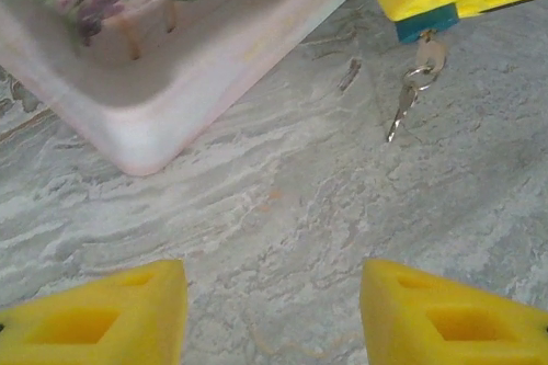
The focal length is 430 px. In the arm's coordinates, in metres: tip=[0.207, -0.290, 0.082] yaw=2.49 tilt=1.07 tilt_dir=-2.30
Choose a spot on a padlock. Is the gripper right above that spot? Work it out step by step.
Padlock: at (424, 24)
Where the gripper would land: (247, 335)
Error right in the picture ≈ 0.063 m
Error up in the picture ≈ 0.105 m
Picture right, in the arm's axes = (cos(yaw), sin(yaw)) = (cos(2.49), sin(2.49)) = (-0.795, 0.606)
Picture up, in the arm's axes = (-sin(yaw), cos(yaw)) = (-0.606, -0.795)
Move = error right × picture right + error up × picture up = 0.063 × (-0.795, 0.606) + 0.105 × (-0.606, -0.795) = (-0.114, -0.045) m
Goal = tip + move = (0.207, -0.290) + (-0.114, -0.045) = (0.093, -0.335) m
Length of the move = √((-0.114)² + (-0.045)²) = 0.123 m
Lined up (within 0.02 m)? 0.123 ≥ 0.02, so no
